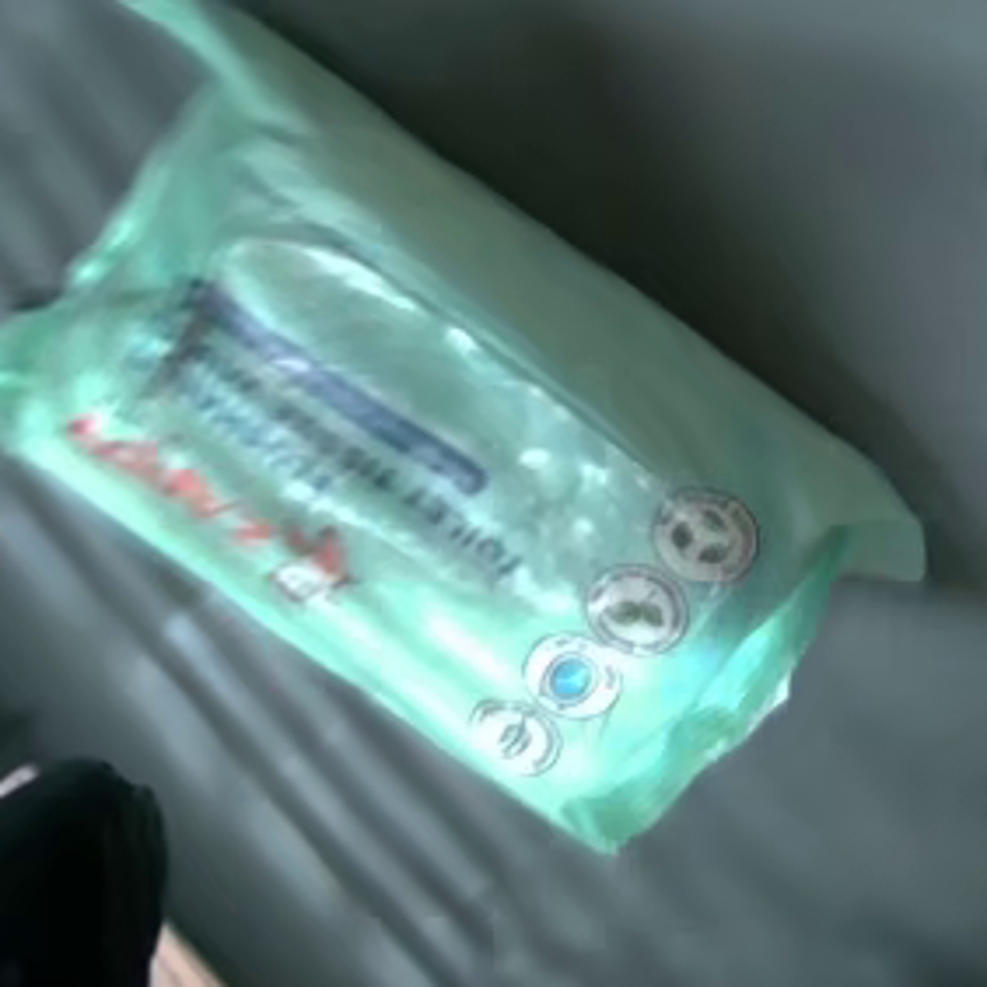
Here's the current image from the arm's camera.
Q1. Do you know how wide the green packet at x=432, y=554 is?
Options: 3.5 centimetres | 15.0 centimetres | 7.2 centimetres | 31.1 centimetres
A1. 7.2 centimetres

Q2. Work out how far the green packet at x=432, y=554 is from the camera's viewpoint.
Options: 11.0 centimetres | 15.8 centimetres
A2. 15.8 centimetres

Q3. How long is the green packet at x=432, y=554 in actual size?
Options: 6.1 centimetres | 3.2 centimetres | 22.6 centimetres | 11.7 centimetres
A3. 11.7 centimetres

